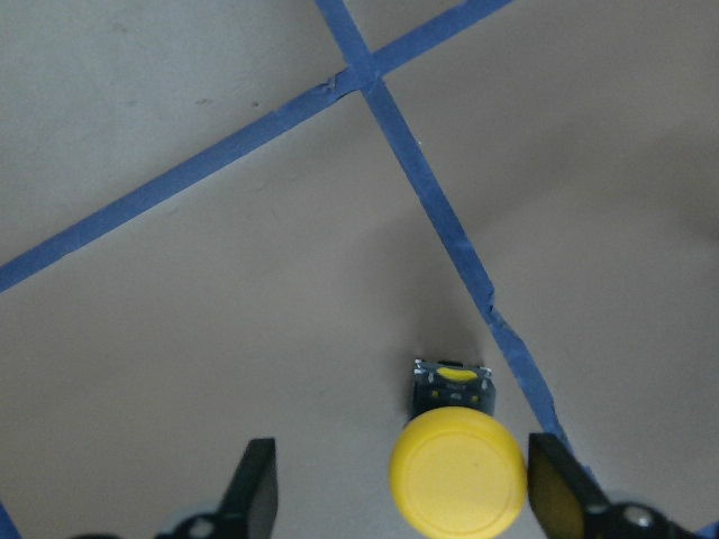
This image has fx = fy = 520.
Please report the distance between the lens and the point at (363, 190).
214 millimetres
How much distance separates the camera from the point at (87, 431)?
229 millimetres
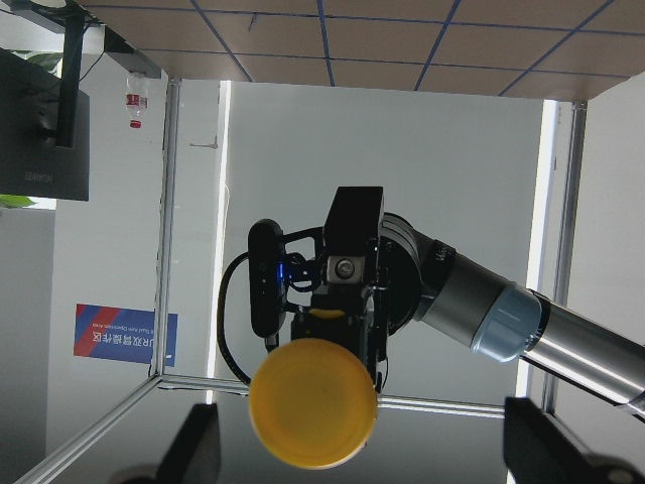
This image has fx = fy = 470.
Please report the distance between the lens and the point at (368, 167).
2310 millimetres
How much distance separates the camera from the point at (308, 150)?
2328 millimetres
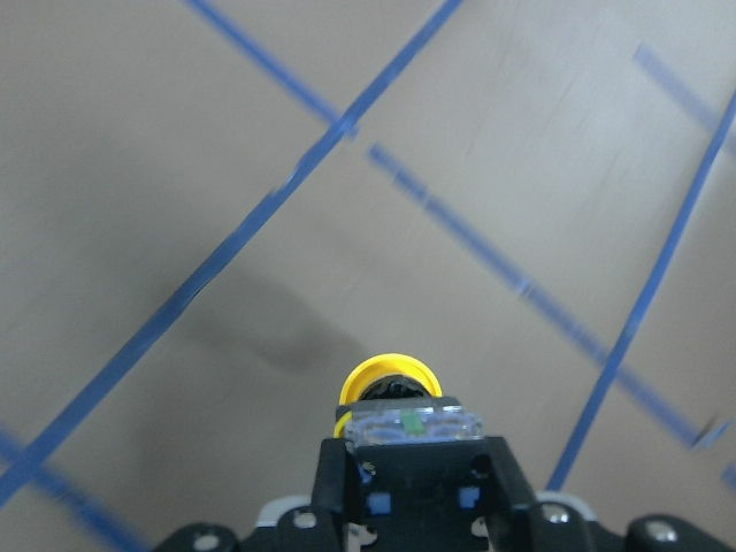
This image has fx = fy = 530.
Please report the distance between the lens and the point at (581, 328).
396 millimetres
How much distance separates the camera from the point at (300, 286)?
322 millimetres
